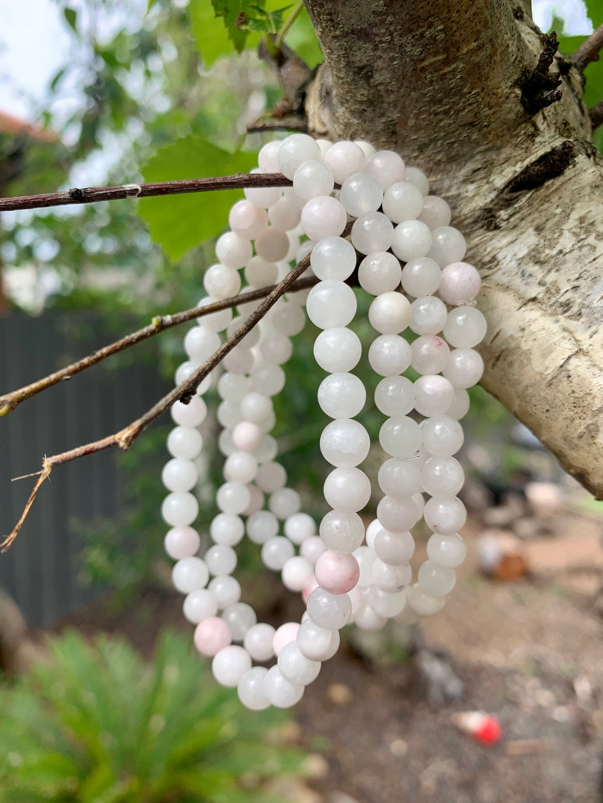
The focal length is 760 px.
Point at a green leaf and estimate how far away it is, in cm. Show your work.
Pixel: (193, 207)
Endpoints: (165, 252), (212, 145)
Size in pixels = √((212 - 165)² + (252 - 145)²) = 117 px
Real size ≈ 2.6 cm
Distance = focal length × real size / size in pixels = 760 × 2.6 / 117 = 16.9 cm
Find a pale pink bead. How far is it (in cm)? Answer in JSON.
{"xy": [337, 571], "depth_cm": 12.5}
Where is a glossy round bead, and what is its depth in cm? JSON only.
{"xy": [344, 442], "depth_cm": 12.3}
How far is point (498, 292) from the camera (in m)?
0.132
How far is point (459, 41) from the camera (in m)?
0.116
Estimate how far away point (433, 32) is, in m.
0.114
